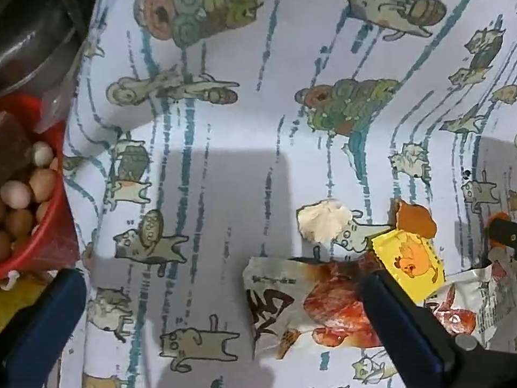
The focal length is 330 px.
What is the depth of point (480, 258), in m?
0.216
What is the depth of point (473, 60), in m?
0.152
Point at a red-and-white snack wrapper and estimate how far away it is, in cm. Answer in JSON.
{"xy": [298, 311], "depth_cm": 19.0}
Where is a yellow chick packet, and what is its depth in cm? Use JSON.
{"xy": [410, 260], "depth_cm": 20.7}
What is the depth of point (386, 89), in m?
0.190
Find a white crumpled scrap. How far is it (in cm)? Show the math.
Location: (324, 220)
Endpoints: (319, 201), (331, 240)
Size in pixels = √((331 - 319)² + (240 - 201)²) = 41 px
Real size ≈ 3.0 cm
Distance from the camera = focal length · real size / size in pixels = 330 · 3.0 / 41 = 24.1 cm
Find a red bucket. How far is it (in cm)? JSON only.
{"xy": [25, 265], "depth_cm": 30.0}
